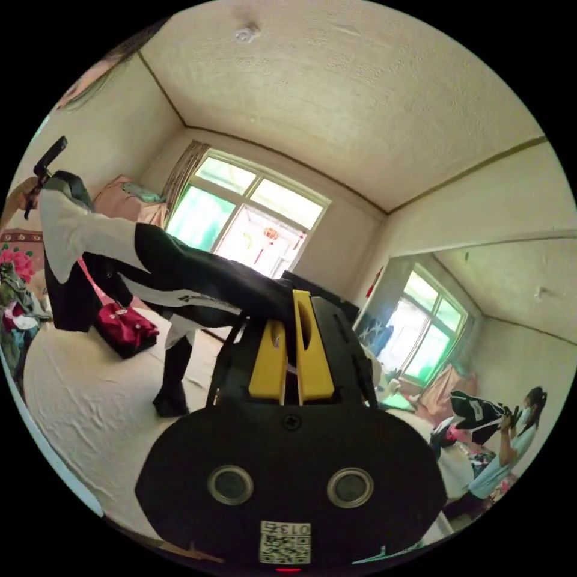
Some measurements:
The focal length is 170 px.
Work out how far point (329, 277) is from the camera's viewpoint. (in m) 1.67 metres
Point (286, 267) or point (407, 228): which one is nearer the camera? point (407, 228)
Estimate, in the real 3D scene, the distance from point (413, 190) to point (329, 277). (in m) 1.20 metres
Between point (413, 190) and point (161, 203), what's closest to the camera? point (413, 190)
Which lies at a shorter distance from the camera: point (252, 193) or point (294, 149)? point (294, 149)
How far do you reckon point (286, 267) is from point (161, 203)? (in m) 1.57 metres
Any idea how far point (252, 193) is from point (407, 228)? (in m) 1.62 metres
